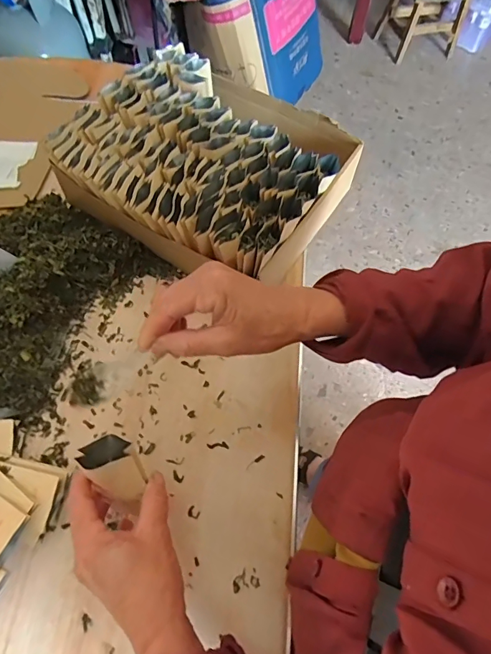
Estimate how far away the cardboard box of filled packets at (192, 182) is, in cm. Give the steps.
Edge pixels: (86, 105), (312, 241)
Real span ≈ 35.5 cm
Span in the image = √((312 − 86)² + (241 − 105)²) = 264 px
Focal length ≈ 430 px
Distance = focal length × real span ÷ span in the image = 430 × 35.5 ÷ 264 = 57.8 cm
